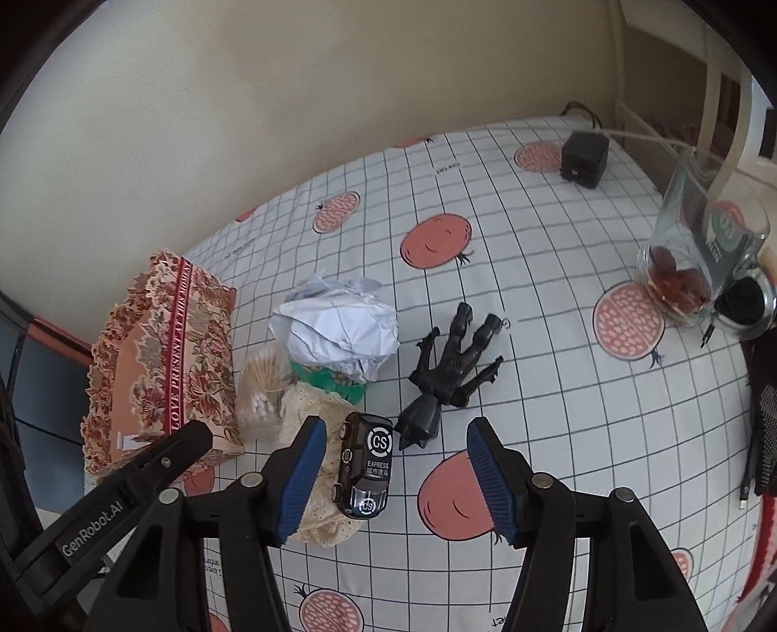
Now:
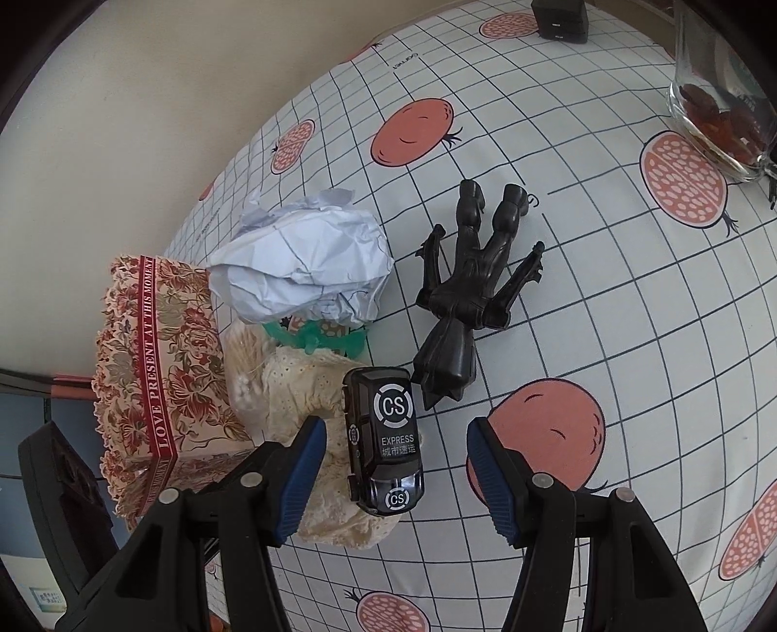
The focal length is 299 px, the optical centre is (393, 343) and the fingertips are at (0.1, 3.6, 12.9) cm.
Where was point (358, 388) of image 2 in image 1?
[358, 425]
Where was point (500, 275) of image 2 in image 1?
[469, 372]
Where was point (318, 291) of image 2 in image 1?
[349, 356]
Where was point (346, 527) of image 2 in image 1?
[319, 524]
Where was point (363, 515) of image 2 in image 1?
[338, 515]
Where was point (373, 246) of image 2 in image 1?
[389, 332]
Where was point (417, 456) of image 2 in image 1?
[387, 480]
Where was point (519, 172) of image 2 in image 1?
[503, 300]
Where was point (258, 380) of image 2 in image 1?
[274, 400]
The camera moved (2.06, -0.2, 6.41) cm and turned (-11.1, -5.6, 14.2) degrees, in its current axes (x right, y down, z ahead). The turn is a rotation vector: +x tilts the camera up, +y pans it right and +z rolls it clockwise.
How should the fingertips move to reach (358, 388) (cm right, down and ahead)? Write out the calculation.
Match in image 1: (358, 425)
Lens distortion: small
Corrected for the turn = (358, 425) rotated by (11.1, 5.6, -14.2) degrees = (401, 368)
Shift in x = 401 - 358 = 43 px
Pixels from centre = 401 - 393 = 8 px
Depth = (focal length * move right - pixels from centre * move ahead) / shift = (299 * 2.06 - 8 * 6.41) / 43 = (615.94 - 51.28) / 43 = 564.66 / 43 = 13.1 cm
Right of the camera = (x - centre x) * depth / focal length = (358 - 393) * 13.1 / 299 = -1.5 cm
Down from the camera = (y - centre y) * depth / focal length = (388 - 343) * 13.1 / 299 = 2.0 cm
Offset = (right, down, depth) - fingertips = (-1.5, 2.0, 13.1) - (0.1, 3.6, 12.9) = (-1.6, -1.6, 0.2) cm
Is that point where the fingertips would close? maybe
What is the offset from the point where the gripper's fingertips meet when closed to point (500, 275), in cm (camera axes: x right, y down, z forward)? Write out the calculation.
Match in image 1: (469, 372)
Lens distortion: too large to triangulate
Depth by eye: about 13.0 cm
Right of the camera: about 4.9 cm
Down from the camera: about -3.1 cm
Offset = (right, down, depth) - fingertips = (4.9, -3.1, 13.0) - (0.1, 3.6, 12.9) = (4.8, -6.7, 0.1) cm
Is that point where the fingertips would close? no
